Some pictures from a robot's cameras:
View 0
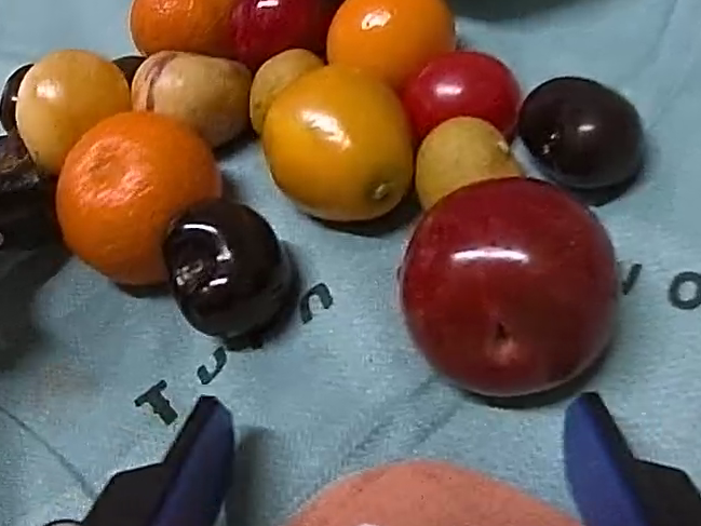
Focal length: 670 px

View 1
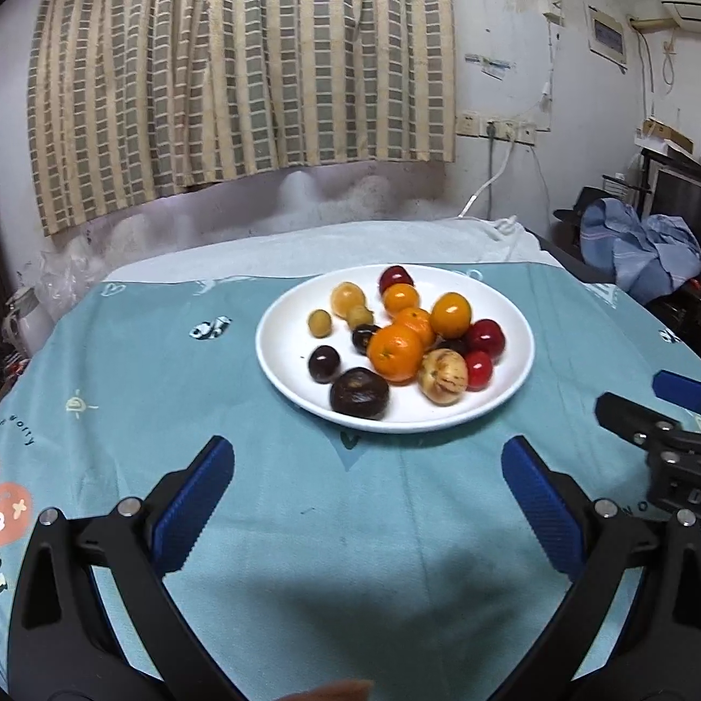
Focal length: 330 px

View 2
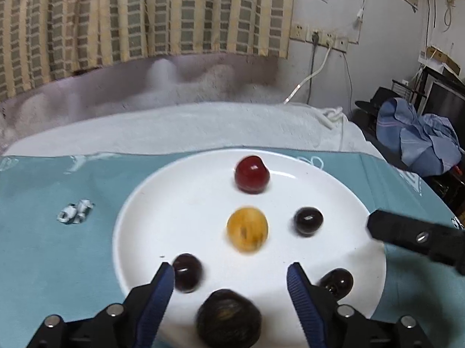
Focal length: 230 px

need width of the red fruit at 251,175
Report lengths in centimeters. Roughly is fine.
4 cm
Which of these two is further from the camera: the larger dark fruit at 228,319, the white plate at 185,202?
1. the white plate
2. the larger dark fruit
1
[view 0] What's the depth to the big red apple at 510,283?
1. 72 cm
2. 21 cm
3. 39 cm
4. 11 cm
4
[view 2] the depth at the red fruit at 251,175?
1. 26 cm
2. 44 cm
1
